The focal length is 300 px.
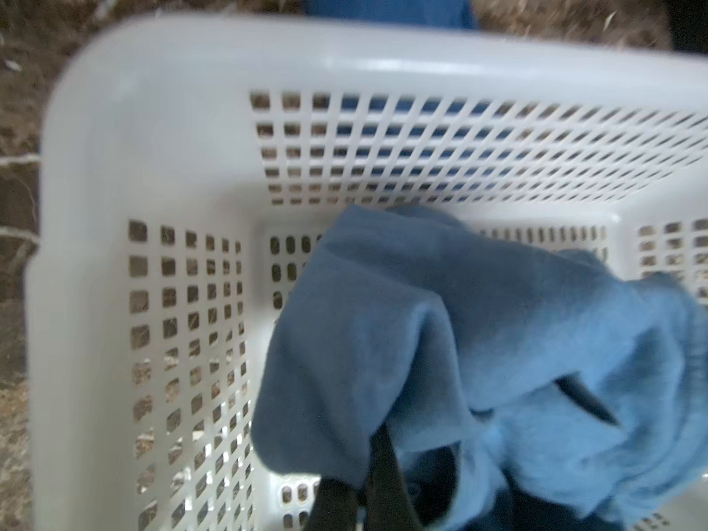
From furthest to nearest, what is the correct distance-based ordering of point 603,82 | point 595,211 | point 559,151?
point 595,211, point 559,151, point 603,82

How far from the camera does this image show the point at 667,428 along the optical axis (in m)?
0.127

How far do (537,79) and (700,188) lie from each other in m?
0.172

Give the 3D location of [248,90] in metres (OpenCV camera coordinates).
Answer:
(-0.034, -0.053, 0.096)

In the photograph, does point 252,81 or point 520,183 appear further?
point 520,183

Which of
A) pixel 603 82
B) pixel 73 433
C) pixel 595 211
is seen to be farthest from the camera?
pixel 595 211

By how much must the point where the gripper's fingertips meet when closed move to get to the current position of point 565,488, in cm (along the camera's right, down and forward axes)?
(8.9, 3.9, 3.1)

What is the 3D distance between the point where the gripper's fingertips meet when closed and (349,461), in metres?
0.021

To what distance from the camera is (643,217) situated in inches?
8.32

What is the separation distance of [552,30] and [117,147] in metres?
0.301

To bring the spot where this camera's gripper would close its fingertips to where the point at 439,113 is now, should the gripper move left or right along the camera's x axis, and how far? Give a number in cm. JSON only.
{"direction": "right", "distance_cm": 3.1}

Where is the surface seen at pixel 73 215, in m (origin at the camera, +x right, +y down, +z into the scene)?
(-0.073, -0.012, 0.079)

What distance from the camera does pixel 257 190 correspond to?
0.150 metres

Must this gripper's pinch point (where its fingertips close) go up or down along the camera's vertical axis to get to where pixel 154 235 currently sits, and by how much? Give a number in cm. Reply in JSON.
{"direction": "up", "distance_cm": 6.0}

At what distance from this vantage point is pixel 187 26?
83 millimetres

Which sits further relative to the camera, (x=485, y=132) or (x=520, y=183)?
(x=520, y=183)

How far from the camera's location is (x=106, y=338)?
8.3 centimetres

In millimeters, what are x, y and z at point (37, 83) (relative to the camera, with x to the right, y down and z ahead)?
(-177, -95, 168)

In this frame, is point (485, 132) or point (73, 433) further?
point (485, 132)

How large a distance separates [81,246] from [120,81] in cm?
4.3

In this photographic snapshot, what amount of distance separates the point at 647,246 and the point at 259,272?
0.904ft

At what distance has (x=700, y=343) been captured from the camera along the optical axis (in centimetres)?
13.7

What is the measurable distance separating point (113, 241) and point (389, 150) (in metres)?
0.107

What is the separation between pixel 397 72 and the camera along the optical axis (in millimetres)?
98

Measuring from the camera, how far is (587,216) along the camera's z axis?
0.220 meters

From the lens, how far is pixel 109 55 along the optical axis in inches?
3.13

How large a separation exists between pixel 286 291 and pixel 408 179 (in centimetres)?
9.4
